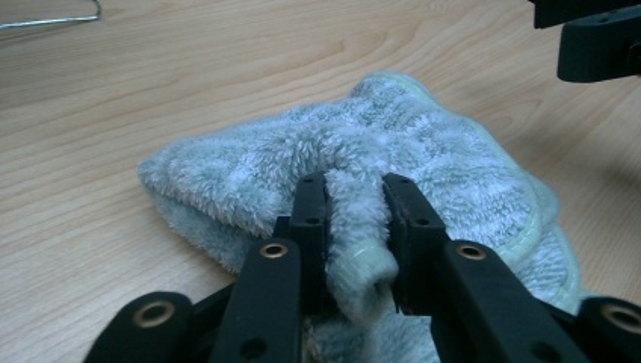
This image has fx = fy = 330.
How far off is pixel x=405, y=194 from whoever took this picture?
Approximately 87 mm.
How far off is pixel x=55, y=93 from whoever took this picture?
Approximately 170 mm.
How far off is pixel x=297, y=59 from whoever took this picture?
Approximately 233 mm.
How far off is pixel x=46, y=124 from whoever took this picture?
Approximately 156 mm.
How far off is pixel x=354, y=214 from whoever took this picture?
Approximately 84 mm.
